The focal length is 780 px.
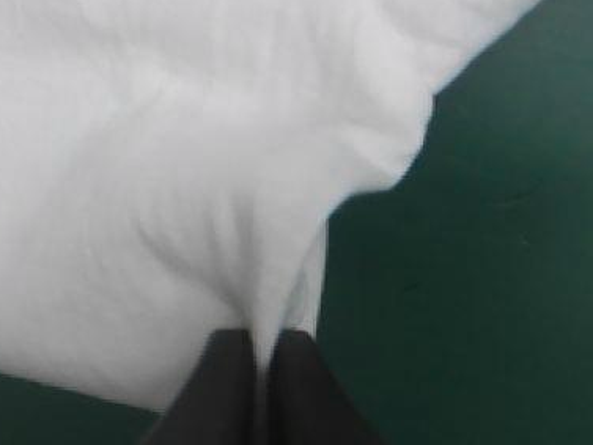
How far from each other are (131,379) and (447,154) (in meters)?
0.08

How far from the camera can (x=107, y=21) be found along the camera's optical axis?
0.494 feet

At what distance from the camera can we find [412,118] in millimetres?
145

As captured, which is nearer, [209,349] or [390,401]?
[209,349]

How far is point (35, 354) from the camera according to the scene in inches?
6.43

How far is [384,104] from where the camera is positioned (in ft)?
0.47

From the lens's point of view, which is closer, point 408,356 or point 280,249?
point 280,249

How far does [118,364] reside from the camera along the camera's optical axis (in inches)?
6.30

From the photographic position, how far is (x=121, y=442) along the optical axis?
7.64 inches

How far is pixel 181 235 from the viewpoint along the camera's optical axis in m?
0.15

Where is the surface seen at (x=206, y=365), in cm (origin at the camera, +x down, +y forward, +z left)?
(1.9, 10.5, 1.2)

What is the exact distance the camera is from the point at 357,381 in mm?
181

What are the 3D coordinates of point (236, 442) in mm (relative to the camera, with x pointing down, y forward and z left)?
(25, 89, 7)

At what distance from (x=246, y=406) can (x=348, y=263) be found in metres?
0.08

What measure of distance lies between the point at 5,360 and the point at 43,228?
30mm

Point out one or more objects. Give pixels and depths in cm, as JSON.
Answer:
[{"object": "T-shirt", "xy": [63, 109], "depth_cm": 15.8}]

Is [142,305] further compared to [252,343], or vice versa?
[142,305]
